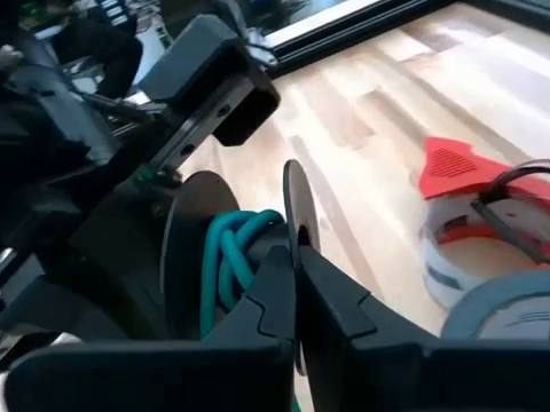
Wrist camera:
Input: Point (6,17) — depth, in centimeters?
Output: 16.5 centimeters
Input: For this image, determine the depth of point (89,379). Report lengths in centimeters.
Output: 3.4 centimeters
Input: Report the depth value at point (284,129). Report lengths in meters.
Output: 0.468 meters
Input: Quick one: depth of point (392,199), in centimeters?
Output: 33.6 centimeters
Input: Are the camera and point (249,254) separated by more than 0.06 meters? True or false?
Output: true
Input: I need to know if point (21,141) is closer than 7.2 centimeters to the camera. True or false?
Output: false
